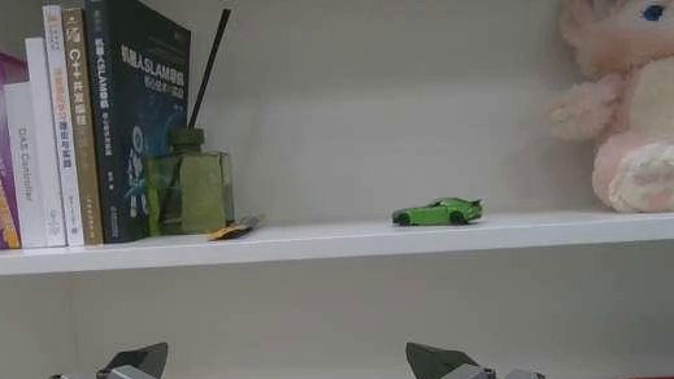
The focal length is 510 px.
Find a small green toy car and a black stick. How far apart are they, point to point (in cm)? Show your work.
Small green toy car: at (439, 212), depth ≈ 46.9 cm
Black stick: at (209, 66), depth ≈ 57.1 cm
Difference in the image plane ≈ 27.8 cm
Depth difference = 57.1 - 46.9 = 10.2 cm
Straight-line distance = √(difference in the image plane² + depth difference²) = √(27.8² + 10.2²) = 29.6 cm
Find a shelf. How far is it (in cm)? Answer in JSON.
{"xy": [273, 242], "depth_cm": 44.7}
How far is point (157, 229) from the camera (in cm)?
57.5
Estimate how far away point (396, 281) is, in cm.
67.6
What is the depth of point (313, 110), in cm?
66.5
